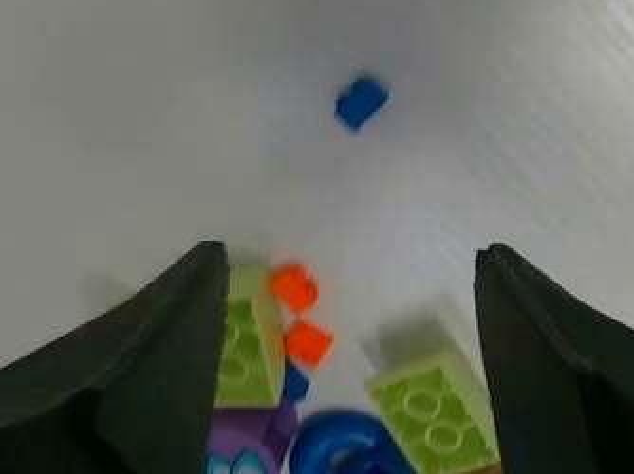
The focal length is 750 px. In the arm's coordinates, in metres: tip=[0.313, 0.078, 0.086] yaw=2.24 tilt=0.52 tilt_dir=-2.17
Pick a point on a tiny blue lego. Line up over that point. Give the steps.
Tiny blue lego: at (363, 95)
Spot straight below the gripper: (405, 103)
Error right in the image ≈ -0.013 m
Error up in the image ≈ 0.004 m
Image right, in the arm's axes = (cos(yaw), sin(yaw)) = (cos(2.24), sin(2.24)) = (-0.620, 0.784)
Image up, in the arm's axes = (-sin(yaw), cos(yaw)) = (-0.784, -0.620)
Move = error right * image right + error up * image up = -0.013 * (-0.620, 0.784) + 0.004 * (-0.784, -0.620) = (0.005, -0.013) m
Target = tip + move = (0.313, 0.078) + (0.005, -0.013) = (0.318, 0.065) m
Distance to move = sqrt(0.005^2 + (-0.013)^2) = 0.014 m
Lined up before the move (within 0.02 m)? 0.014 < 0.02, so yes
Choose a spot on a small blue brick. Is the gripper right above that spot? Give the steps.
Small blue brick: at (297, 383)
Spot straight below the gripper: (405, 103)
Error right in the image ≈ -0.039 m
Error up in the image ≈ -0.114 m
Image right, in the arm's axes = (cos(yaw), sin(yaw)) = (cos(2.24), sin(2.24)) = (-0.620, 0.784)
Image up, in the arm's axes = (-sin(yaw), cos(yaw)) = (-0.784, -0.620)
Move = error right * image right + error up * image up = -0.039 * (-0.620, 0.784) + (-0.114) * (-0.784, -0.620) = (0.114, 0.040) m
Target = tip + move = (0.313, 0.078) + (0.114, 0.040) = (0.427, 0.118) m
Distance to move = sqrt(0.114^2 + 0.040^2) = 0.121 m
Lined up (within 0.02 m)? 0.121 >= 0.02, so no
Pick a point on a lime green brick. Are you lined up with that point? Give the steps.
Lime green brick: at (431, 402)
Spot straight below the gripper: (405, 103)
Error right in the image ≈ 0.014 m
Error up in the image ≈ -0.105 m
Image right, in the arm's axes = (cos(yaw), sin(yaw)) = (cos(2.24), sin(2.24)) = (-0.620, 0.784)
Image up, in the arm's axes = (-sin(yaw), cos(yaw)) = (-0.784, -0.620)
Move = error right * image right + error up * image up = 0.014 * (-0.620, 0.784) + (-0.105) * (-0.784, -0.620) = (0.074, 0.076) m
Target = tip + move = (0.313, 0.078) + (0.074, 0.076) = (0.387, 0.154) m
Distance to move = sqrt(0.074^2 + 0.076^2) = 0.106 m
Lined up (within 0.02 m)? 0.106 >= 0.02, so no
